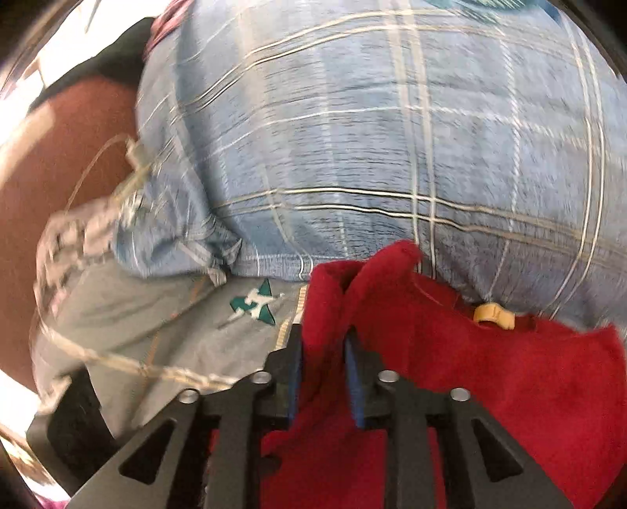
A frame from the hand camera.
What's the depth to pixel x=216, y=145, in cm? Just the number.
24.5
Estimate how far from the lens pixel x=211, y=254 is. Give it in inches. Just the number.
11.9
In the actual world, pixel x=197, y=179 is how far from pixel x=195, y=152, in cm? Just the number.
3.7
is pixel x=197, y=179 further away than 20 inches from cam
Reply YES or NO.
NO
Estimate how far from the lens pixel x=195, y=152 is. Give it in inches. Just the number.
9.7
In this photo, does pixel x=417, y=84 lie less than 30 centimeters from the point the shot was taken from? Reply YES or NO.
YES
